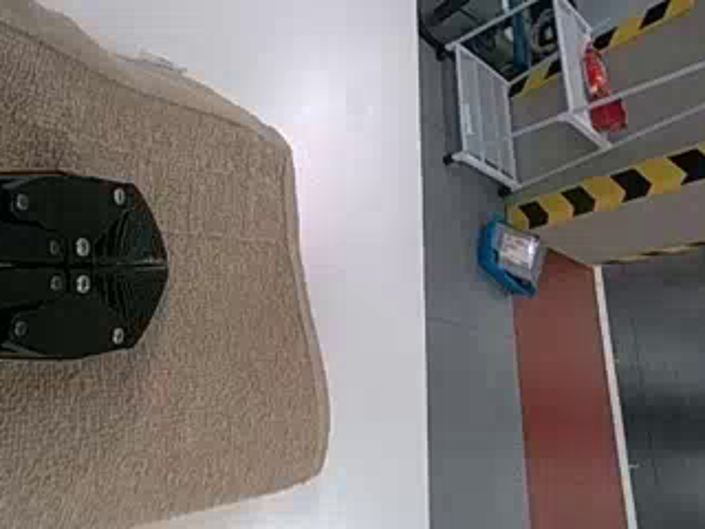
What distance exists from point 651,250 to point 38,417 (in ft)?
8.617

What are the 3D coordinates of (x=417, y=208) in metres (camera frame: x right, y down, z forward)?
(0.052, -0.045, 0.390)

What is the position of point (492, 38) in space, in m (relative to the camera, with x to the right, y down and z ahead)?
(0.720, -1.171, 2.504)

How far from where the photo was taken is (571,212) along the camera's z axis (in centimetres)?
196.1

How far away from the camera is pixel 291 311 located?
27.5cm

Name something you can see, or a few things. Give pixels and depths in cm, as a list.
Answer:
- towel (236,298): 25.0 cm

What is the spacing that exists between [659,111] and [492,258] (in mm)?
774

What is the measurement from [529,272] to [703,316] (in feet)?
9.581

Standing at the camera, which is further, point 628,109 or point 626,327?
point 626,327

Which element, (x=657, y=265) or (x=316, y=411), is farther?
(x=657, y=265)

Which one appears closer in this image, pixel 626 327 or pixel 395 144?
pixel 395 144

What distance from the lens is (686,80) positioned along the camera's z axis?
5.610ft

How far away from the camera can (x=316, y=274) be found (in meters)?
0.308

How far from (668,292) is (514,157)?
6.869 feet

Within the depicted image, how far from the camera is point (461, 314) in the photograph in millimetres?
1775

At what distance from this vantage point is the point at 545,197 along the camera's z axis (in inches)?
78.99

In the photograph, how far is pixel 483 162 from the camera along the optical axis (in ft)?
6.408

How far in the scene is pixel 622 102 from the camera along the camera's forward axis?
1.848 m
